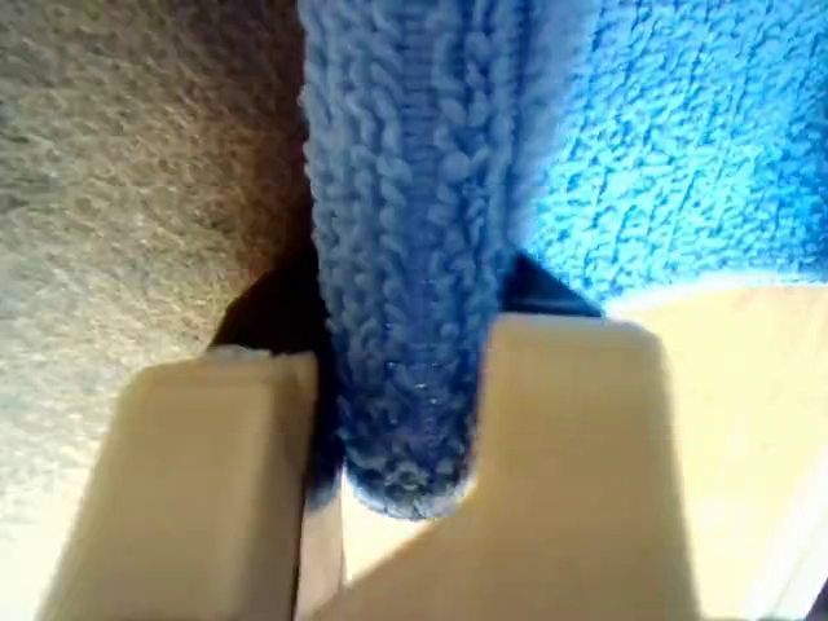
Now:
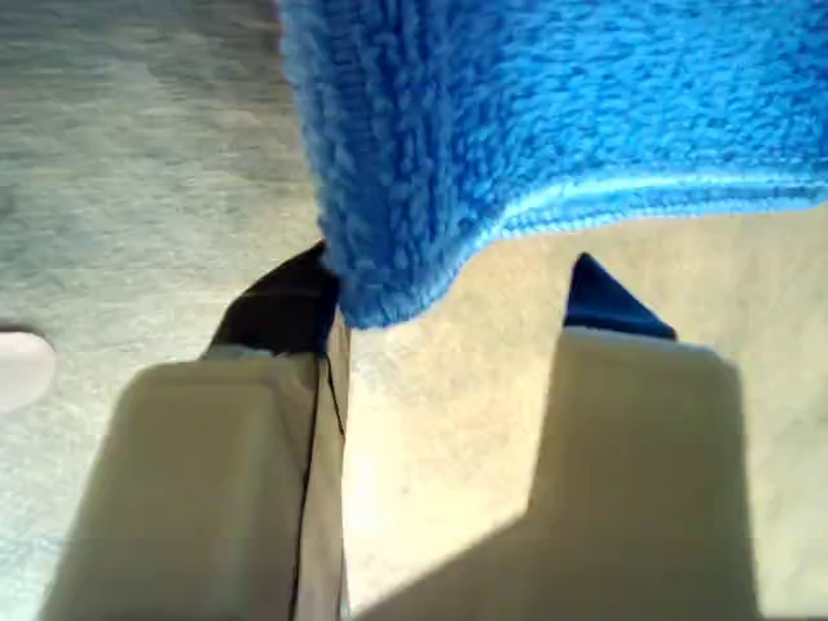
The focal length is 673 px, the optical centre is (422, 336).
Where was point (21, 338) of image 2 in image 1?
out of view
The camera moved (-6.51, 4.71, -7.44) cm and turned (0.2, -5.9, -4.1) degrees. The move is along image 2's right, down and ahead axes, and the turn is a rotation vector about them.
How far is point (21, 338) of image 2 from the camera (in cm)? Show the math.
Match in image 1: out of view, so can't triangulate
Estimated depth ≈ 9.3 cm
